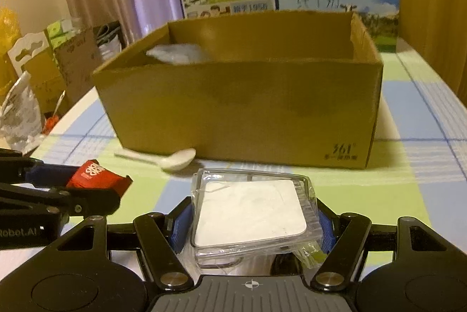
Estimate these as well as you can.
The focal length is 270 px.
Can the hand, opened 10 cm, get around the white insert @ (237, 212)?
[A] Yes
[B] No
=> [A]
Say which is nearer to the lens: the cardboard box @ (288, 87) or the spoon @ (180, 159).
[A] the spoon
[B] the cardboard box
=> [B]
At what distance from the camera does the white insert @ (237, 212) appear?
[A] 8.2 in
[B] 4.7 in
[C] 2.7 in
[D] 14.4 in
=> [B]
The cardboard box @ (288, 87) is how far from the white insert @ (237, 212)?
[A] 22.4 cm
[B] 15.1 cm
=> [B]
